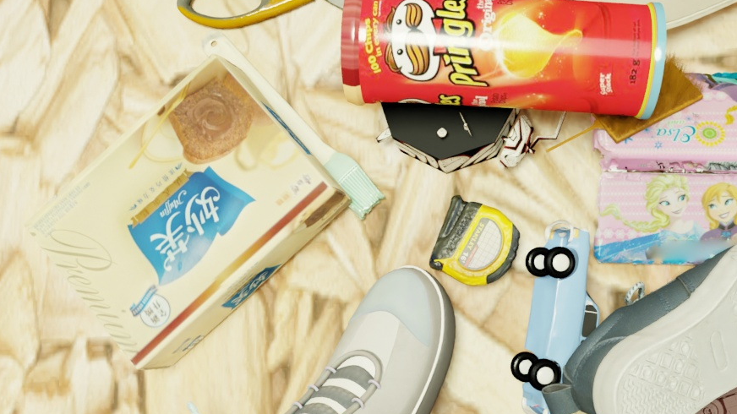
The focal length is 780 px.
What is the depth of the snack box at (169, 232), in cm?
61.8
